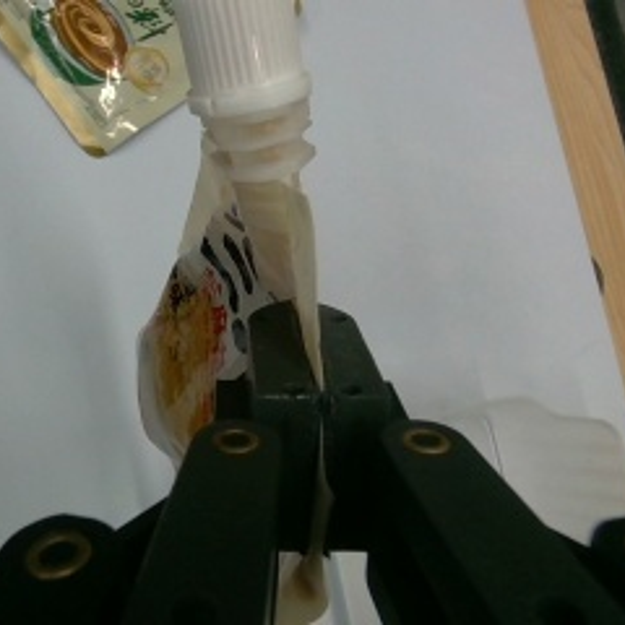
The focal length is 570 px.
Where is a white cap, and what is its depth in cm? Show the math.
Position in the image: (240, 45)
Edge pixels: (185, 61), (298, 44)
Span in pixels = sqrt((298 - 185)**2 + (61 - 44)**2) = 114 px
Real span ~ 1.8 cm
Distance = focal length * real span / span in pixels = 570 * 1.8 / 114 = 9.0 cm
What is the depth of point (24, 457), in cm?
31.0
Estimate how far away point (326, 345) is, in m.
0.096
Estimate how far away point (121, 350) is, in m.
0.333
